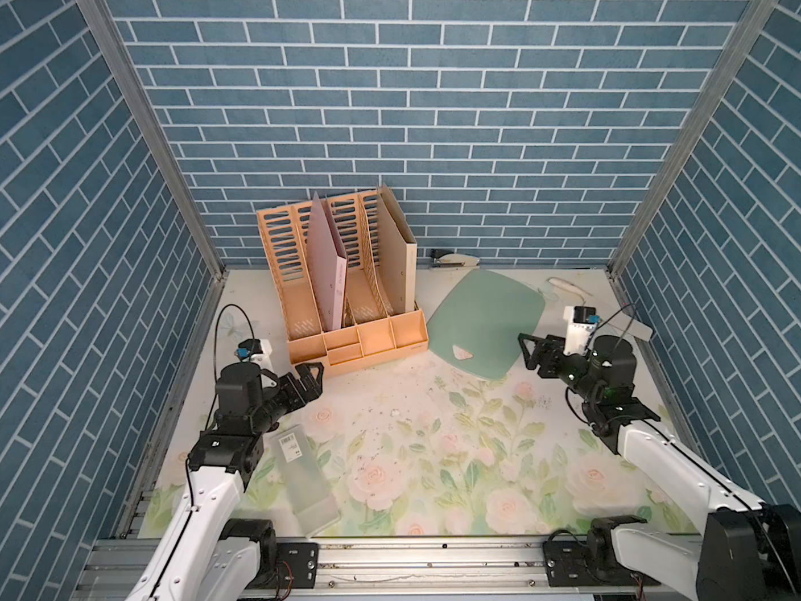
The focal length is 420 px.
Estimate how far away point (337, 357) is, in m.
0.98
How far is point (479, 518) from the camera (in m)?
0.81
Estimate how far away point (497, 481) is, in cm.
85.1
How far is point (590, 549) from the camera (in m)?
0.69
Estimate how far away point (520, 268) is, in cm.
127.7
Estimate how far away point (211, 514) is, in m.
0.50
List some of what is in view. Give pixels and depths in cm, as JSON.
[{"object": "black white stapler", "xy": [459, 261], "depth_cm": 123.7}, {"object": "pink folder", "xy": [329, 285], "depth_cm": 92.2}, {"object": "beige folder", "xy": [397, 268], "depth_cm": 97.4}]
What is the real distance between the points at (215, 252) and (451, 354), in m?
0.74
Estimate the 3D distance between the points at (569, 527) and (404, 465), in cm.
33.3
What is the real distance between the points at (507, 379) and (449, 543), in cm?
38.0
